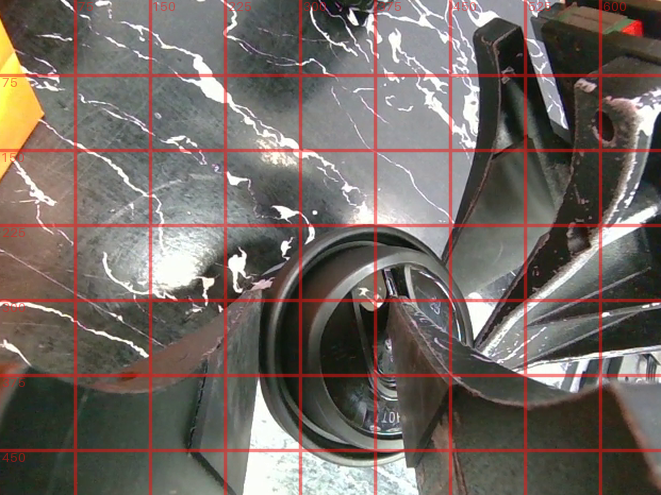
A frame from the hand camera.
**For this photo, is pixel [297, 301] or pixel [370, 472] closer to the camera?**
pixel [297, 301]

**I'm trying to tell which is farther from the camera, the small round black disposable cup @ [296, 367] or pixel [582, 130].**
small round black disposable cup @ [296, 367]

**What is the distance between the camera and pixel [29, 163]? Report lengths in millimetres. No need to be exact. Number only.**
186

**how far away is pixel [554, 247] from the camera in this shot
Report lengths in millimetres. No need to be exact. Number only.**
125

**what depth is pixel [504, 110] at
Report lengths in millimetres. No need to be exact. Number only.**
149

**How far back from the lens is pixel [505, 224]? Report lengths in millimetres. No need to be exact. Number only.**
179

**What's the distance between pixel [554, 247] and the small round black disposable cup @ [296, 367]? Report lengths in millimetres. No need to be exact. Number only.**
89

